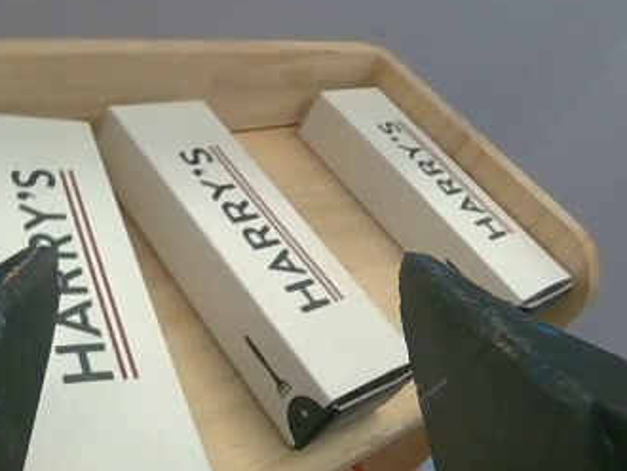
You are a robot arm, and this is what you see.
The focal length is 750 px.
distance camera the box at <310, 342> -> From the lens, the box at <310, 342> is about 27.8 cm away.
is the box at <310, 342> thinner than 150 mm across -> yes
